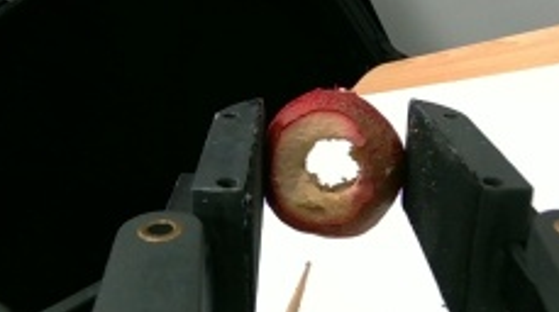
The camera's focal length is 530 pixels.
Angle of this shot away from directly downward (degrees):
69°
